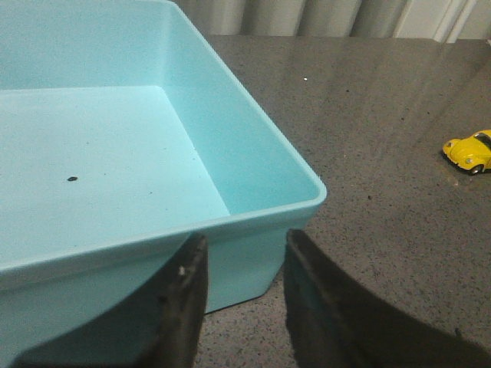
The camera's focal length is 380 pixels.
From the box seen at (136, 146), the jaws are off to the right as seen in the photo.
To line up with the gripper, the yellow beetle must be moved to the left in this image.
